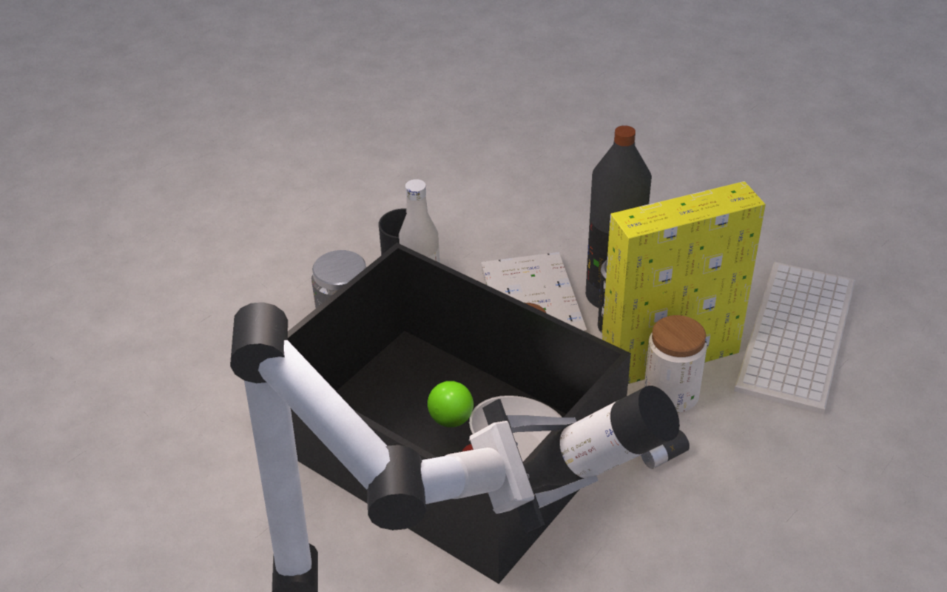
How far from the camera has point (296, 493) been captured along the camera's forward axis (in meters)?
1.26

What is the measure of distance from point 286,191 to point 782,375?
93.2 centimetres

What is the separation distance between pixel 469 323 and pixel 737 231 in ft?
1.33

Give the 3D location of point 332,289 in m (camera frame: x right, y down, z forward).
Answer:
(-0.210, -0.009, 1.780)

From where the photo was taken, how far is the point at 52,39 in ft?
8.42

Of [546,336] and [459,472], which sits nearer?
[459,472]

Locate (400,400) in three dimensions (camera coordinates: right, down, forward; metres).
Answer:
(-0.107, 0.153, 1.747)

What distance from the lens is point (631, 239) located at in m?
1.57

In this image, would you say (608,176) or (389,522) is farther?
(608,176)

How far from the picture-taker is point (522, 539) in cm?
151.6

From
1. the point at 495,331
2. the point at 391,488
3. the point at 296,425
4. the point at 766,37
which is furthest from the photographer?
the point at 766,37

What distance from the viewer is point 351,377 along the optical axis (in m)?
1.78

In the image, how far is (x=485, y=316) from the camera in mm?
1708

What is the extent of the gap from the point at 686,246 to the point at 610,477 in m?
0.33

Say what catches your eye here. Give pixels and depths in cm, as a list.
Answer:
- box (682, 269): 164.7 cm
- jar (677, 360): 164.7 cm

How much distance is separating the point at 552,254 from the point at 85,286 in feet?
2.52

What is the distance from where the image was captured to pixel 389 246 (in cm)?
188.6

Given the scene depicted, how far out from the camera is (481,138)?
2.25m
